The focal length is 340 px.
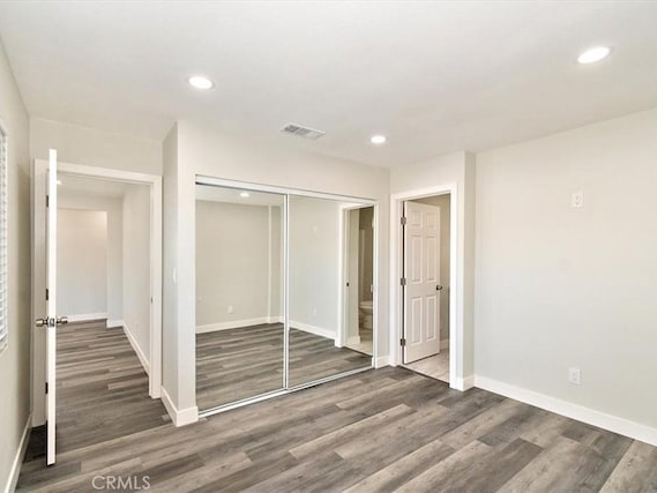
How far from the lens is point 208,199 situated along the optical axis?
3.43 m

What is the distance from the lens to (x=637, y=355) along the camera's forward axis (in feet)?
8.50

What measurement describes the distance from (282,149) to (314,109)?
0.96 meters

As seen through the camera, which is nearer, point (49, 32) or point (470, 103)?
point (49, 32)

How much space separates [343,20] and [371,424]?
2864 millimetres

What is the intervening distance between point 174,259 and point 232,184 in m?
0.85

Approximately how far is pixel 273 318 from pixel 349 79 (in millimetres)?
2640

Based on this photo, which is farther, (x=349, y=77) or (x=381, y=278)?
(x=381, y=278)

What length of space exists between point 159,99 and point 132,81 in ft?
0.86

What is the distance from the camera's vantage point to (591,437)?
262 cm

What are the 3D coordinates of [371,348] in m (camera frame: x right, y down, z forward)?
(0.58, 1.36, 4.52)

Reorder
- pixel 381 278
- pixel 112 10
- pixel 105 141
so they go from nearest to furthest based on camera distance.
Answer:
pixel 112 10, pixel 105 141, pixel 381 278

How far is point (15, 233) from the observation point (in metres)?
2.21

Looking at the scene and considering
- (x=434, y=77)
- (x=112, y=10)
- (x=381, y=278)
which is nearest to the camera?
(x=112, y=10)

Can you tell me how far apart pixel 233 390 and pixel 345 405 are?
1135mm

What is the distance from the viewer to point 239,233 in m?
3.78

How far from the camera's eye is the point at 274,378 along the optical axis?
3703 millimetres

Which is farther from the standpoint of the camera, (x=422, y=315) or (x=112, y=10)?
(x=422, y=315)

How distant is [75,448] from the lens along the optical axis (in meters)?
2.49

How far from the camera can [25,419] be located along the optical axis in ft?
8.48

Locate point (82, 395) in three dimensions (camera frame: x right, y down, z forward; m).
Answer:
(-2.44, 1.48, 3.40)

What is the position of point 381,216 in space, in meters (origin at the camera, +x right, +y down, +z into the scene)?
(0.69, -0.39, 4.34)

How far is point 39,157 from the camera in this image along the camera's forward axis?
9.21ft
